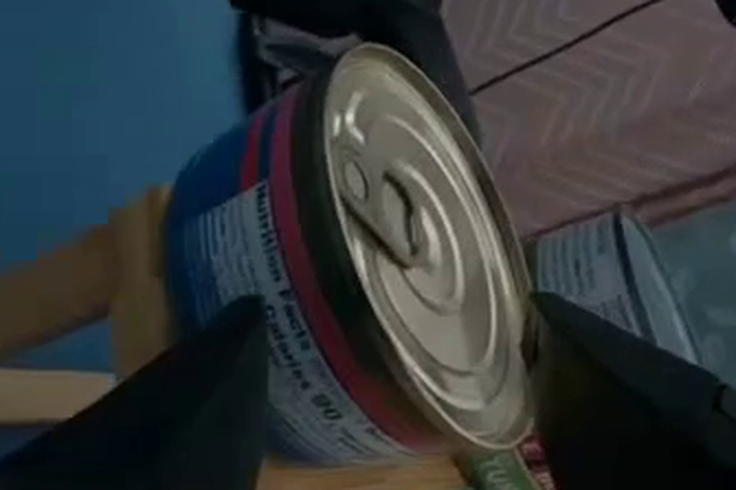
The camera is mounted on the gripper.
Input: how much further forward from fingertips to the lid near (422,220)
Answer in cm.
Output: 4.2
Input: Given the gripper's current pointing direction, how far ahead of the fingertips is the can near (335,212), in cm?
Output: 1.7
